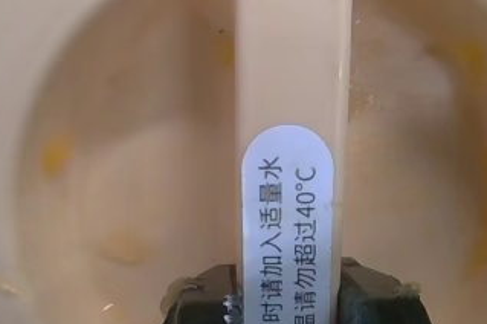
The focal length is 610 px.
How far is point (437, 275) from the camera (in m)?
0.117
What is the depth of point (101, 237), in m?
0.116
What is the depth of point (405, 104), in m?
0.112
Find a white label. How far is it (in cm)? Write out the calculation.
Position in the image: (290, 249)
Endpoints: (241, 258), (333, 258)
Apparent size = 333 - 241 = 92 px
True size: about 1.3 cm
Distance = focal length * true size / apparent size = 610 * 1.3 / 92 = 8.6 cm
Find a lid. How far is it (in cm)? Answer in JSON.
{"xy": [40, 66], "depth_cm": 9.2}
